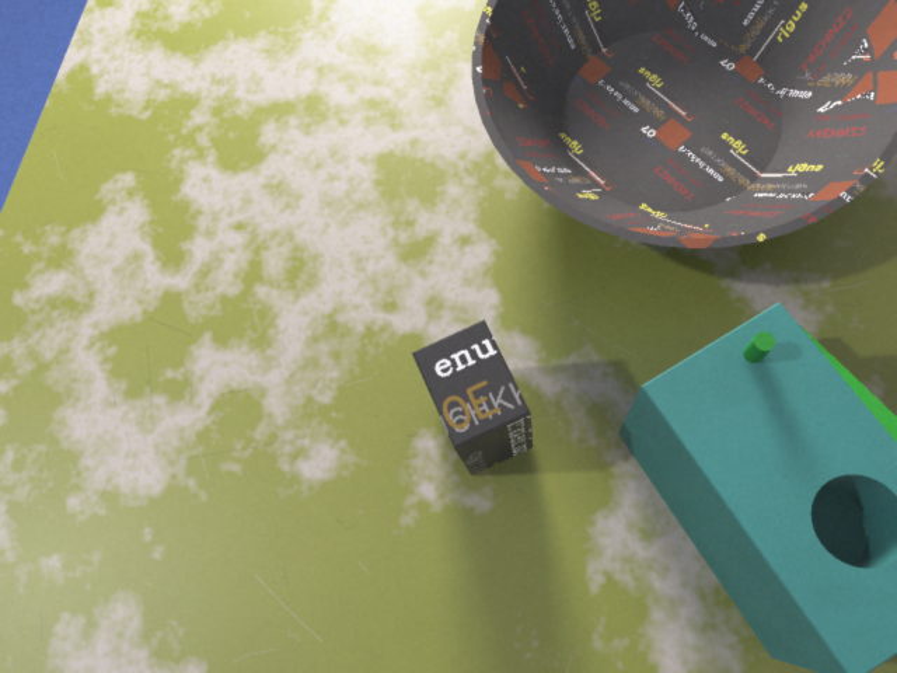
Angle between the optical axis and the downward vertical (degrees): 20
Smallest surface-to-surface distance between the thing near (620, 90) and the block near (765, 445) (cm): 3.4
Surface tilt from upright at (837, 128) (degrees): 39
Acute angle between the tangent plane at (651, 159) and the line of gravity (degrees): 90
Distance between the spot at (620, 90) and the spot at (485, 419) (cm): 19.6
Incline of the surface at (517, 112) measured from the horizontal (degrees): 52
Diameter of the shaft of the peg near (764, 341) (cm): 0.6
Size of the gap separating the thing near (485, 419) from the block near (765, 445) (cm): 3.6
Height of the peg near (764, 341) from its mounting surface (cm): 1.3
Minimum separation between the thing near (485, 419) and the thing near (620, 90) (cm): 5.8
